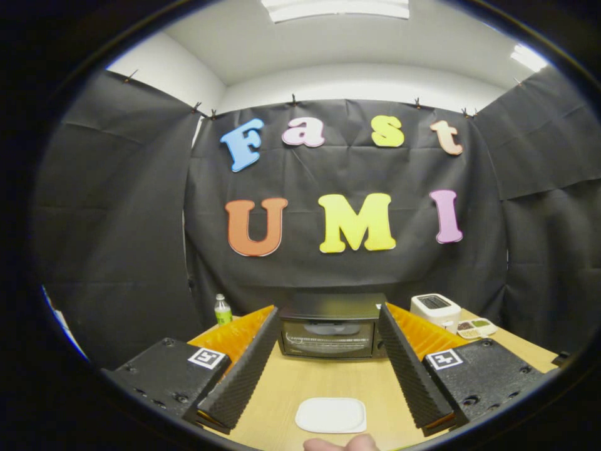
the point at (x=410, y=140) or the point at (x=476, y=214) nearer camera: The point at (x=476, y=214).
the point at (x=337, y=218) z distance from camera: 93 cm.
further back: the point at (x=360, y=237) or the point at (x=476, y=333): The point at (x=360, y=237).
the point at (x=396, y=140) depth: 96 cm.
spatial distance the point at (x=396, y=140) to the point at (x=476, y=214): 65 cm.
the point at (x=337, y=198) depth estimate: 95 cm.
